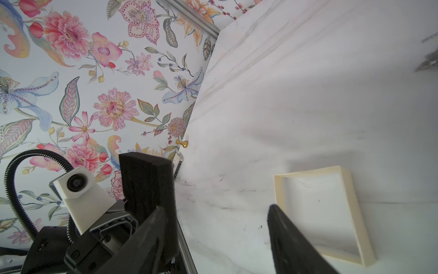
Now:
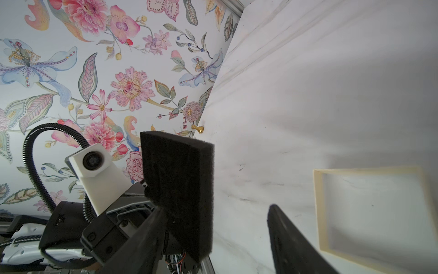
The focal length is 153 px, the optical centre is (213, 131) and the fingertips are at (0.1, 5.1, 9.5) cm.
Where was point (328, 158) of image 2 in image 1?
[288, 163]
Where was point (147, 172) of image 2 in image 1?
[126, 189]
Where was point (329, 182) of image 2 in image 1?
[288, 184]
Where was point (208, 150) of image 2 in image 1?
[167, 166]
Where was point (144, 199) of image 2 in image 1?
[124, 213]
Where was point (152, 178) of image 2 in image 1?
[129, 194]
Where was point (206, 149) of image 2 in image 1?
[165, 165]
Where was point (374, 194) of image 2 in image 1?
[319, 191]
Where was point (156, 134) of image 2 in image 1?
[132, 157]
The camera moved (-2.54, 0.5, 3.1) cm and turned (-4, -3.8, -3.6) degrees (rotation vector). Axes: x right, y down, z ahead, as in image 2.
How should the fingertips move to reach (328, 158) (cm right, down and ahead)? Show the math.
In image 1: (288, 163)
Lens distortion: small
With the camera's turn undone = (288, 163) rotated by (4, 3.8, 3.6) degrees = (298, 158)
Disparity in x = 298 − 328 = -30 px
Pixels from centre = 298 − 213 = 85 px
Depth = (focal length × move right − pixels from centre × move ahead) / disparity = (153 × (-2.54) − 85 × 3.1) / (-30) = (-388.62 − 263.5) / (-30) = -652.12 / (-30) = 21.7 cm
Right of the camera ≈ 16.3 cm
Down from the camera ≈ 3.6 cm
Offset = (right, down, depth) − fingertips = (16.3, 3.6, 21.7) − (0.1, 5.1, 9.5) = (16.2, -1.5, 12.2) cm
Between the fingers? no
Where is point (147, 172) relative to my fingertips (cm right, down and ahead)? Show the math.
In image 1: (126, 189)
Lens distortion: small, but non-square pixels can throw off triangulation
Depth by eye ≈ 13.4 cm
Right of the camera ≈ -5.8 cm
Down from the camera ≈ 3.3 cm
Offset = (right, down, depth) − fingertips = (-5.8, 3.3, 13.4) − (0.1, 5.1, 9.5) = (-5.9, -1.8, 3.9) cm
Between the fingers? no
